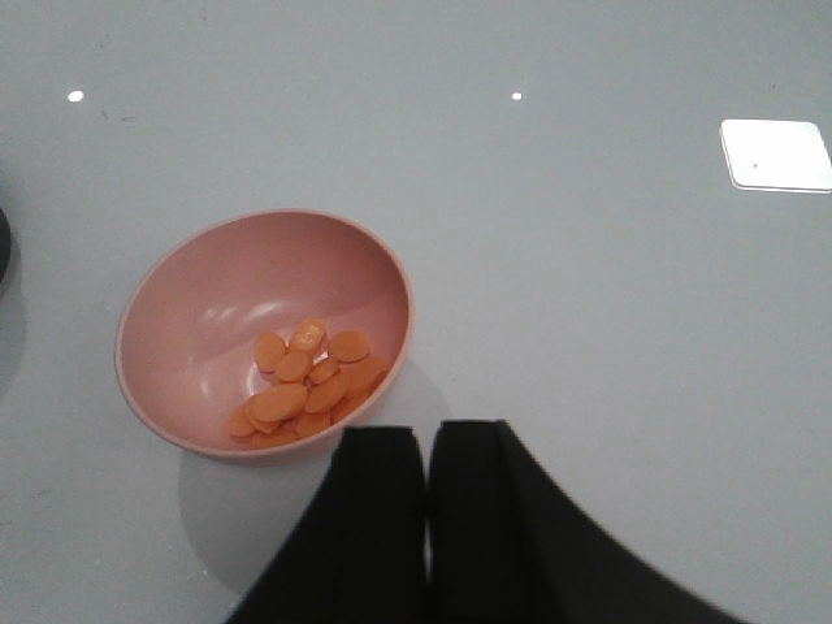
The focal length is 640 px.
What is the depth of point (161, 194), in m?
0.427
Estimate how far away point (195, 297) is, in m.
0.331
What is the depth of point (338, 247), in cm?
33.9
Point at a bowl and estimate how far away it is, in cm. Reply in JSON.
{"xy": [264, 272], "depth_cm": 34.7}
